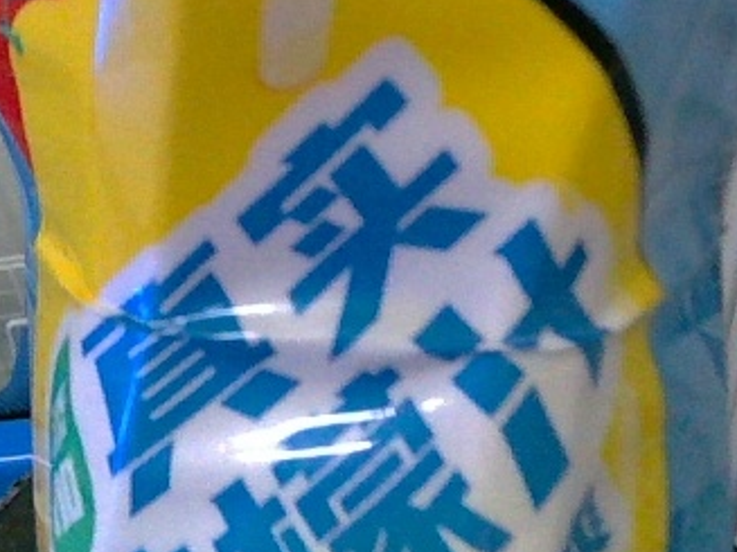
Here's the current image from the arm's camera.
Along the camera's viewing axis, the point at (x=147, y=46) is 2 in out.
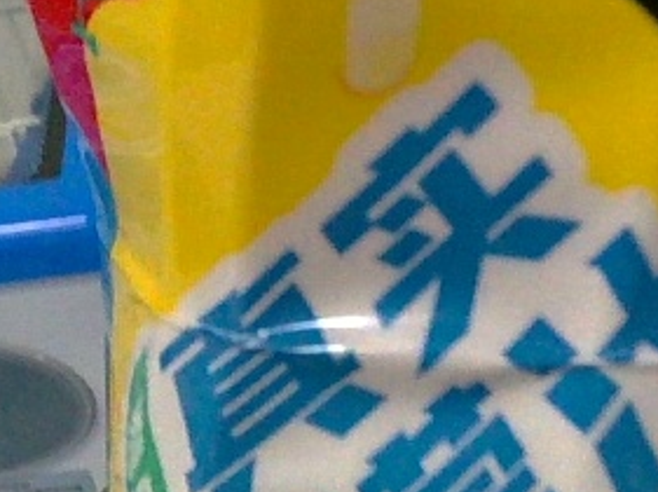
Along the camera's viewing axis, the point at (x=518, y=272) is 2 in out.
